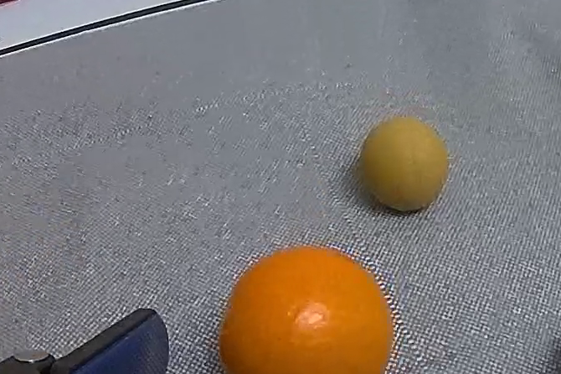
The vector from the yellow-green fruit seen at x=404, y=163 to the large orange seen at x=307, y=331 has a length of 0.07 metres.
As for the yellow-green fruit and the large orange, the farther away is the yellow-green fruit.
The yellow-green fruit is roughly 0.03 metres across.
